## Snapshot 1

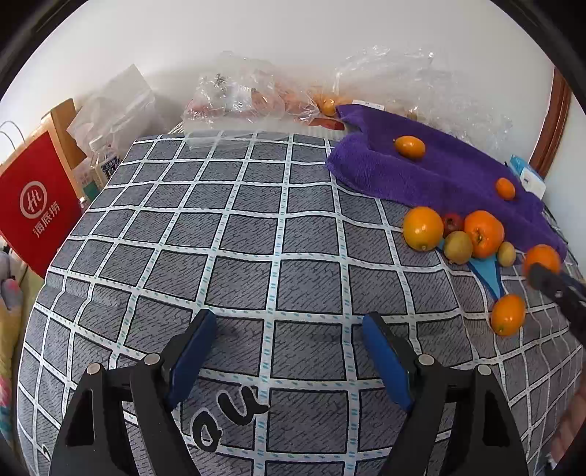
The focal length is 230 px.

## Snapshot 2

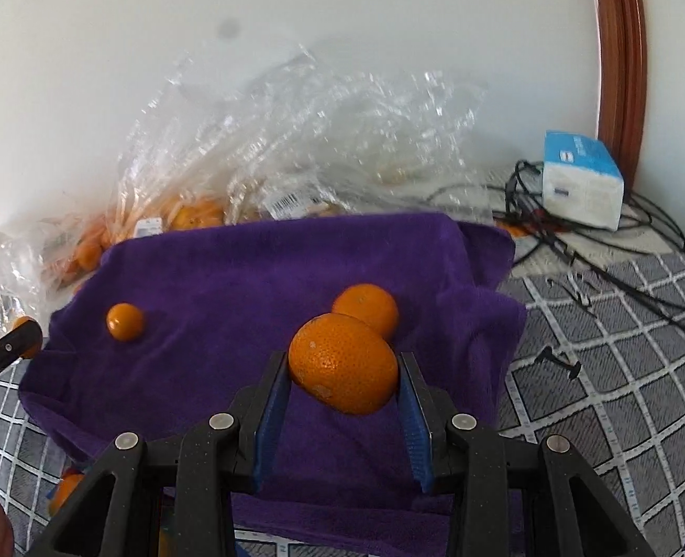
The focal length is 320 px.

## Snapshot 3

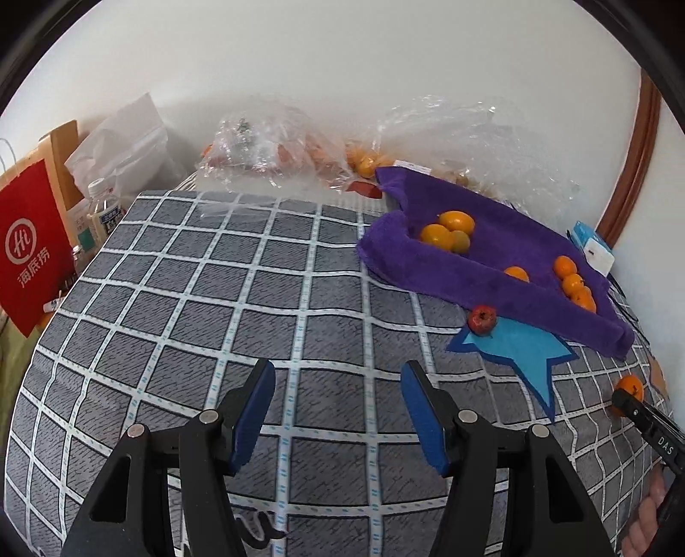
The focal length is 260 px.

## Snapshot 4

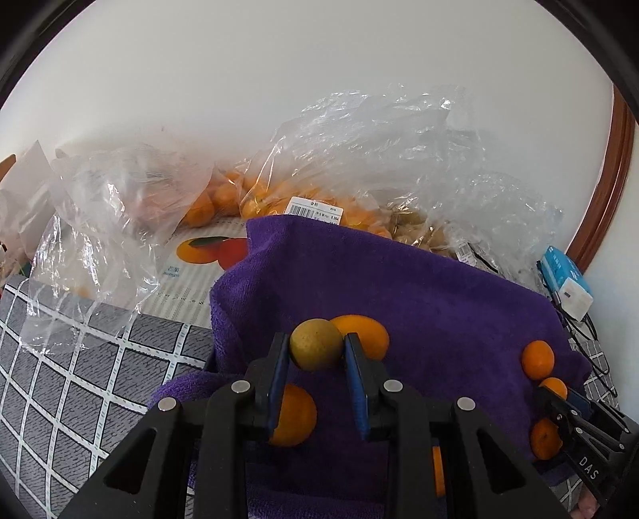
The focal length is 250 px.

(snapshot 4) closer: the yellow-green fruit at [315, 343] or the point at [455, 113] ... the yellow-green fruit at [315, 343]
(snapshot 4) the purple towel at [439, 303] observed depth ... 8 inches
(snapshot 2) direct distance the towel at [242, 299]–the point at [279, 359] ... 6 inches
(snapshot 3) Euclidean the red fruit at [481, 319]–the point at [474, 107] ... 13 inches
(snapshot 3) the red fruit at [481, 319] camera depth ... 7 inches
